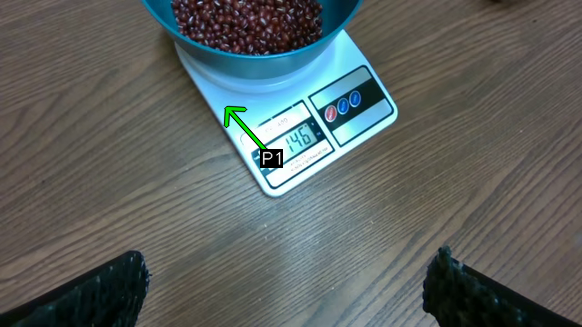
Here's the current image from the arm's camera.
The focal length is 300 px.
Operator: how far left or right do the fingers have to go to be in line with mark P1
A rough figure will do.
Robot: 0.06 m left.
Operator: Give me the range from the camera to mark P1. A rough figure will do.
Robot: Roughly 0.26 m.
